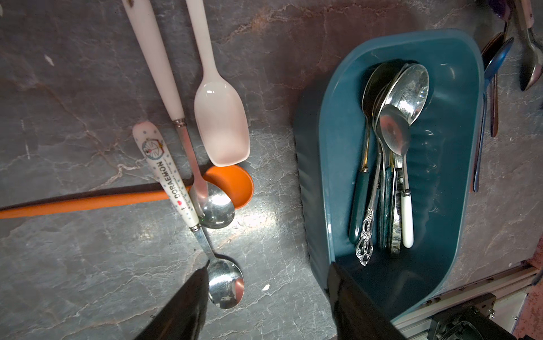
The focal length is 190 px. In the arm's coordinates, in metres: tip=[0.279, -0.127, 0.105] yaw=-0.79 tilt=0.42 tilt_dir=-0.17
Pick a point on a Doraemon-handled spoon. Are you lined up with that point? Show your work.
Doraemon-handled spoon: pixel (170, 176)
Going straight down, the gripper lands at: (239, 209)
Offset right in the image ≈ -0.050 m
Offset up in the image ≈ 0.035 m
Image right, in the arm's axes = (cos(yaw), sin(yaw)) = (cos(-0.79), sin(-0.79)) = (0.704, -0.710)
Image up, in the arm's axes = (-sin(yaw), cos(yaw)) = (0.710, 0.704)
Move = offset right · image right + offset up · image up = -0.050 · (0.704, -0.710) + 0.035 · (0.710, 0.704) = (-0.010, 0.060) m
New position = tip + move = (0.279, -0.127) + (-0.010, 0.060) = (0.269, -0.067) m
Length of the move = √((-0.010)² + 0.060²) = 0.061 m
Lined up (within 0.02 m)? 0.061 ≥ 0.02, so no
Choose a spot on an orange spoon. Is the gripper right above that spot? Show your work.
Orange spoon: pixel (229, 182)
Going straight down, the gripper lands at: (239, 209)
Offset right in the image ≈ -0.007 m
Offset up in the image ≈ 0.024 m
Image right, in the arm's axes = (cos(yaw), sin(yaw)) = (cos(-0.79), sin(-0.79)) = (0.704, -0.710)
Image up, in the arm's axes = (-sin(yaw), cos(yaw)) = (0.710, 0.704)
Move = offset right · image right + offset up · image up = -0.007 · (0.704, -0.710) + 0.024 · (0.710, 0.704) = (0.012, 0.022) m
New position = tip + move = (0.279, -0.127) + (0.012, 0.022) = (0.291, -0.105) m
Length of the move = √(0.012² + 0.022²) = 0.025 m
Lined up (within 0.02 m)? 0.025 ≥ 0.02, so no
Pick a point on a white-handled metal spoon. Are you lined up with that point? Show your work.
White-handled metal spoon: pixel (188, 148)
Going straight down, the gripper lands at: (239, 209)
Offset right in the image ≈ -0.037 m
Offset up in the image ≈ 0.052 m
Image right, in the arm's axes = (cos(yaw), sin(yaw)) = (cos(-0.79), sin(-0.79)) = (0.704, -0.710)
Image up, in the arm's axes = (-sin(yaw), cos(yaw)) = (0.710, 0.704)
Move = offset right · image right + offset up · image up = -0.037 · (0.704, -0.710) + 0.052 · (0.710, 0.704) = (0.011, 0.063) m
New position = tip + move = (0.279, -0.127) + (0.011, 0.063) = (0.290, -0.064) m
Length of the move = √(0.011² + 0.063²) = 0.064 m
Lined up (within 0.02 m)? 0.064 ≥ 0.02, so no
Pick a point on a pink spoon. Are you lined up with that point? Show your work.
Pink spoon: pixel (219, 123)
Going straight down, the gripper lands at: (239, 209)
Offset right in the image ≈ -0.012 m
Offset up in the image ≈ 0.069 m
Image right, in the arm's axes = (cos(yaw), sin(yaw)) = (cos(-0.79), sin(-0.79)) = (0.704, -0.710)
Image up, in the arm's axes = (-sin(yaw), cos(yaw)) = (0.710, 0.704)
Move = offset right · image right + offset up · image up = -0.012 · (0.704, -0.710) + 0.069 · (0.710, 0.704) = (0.041, 0.057) m
New position = tip + move = (0.279, -0.127) + (0.041, 0.057) = (0.320, -0.070) m
Length of the move = √(0.041² + 0.057²) = 0.070 m
Lined up (within 0.02 m)? 0.070 ≥ 0.02, so no
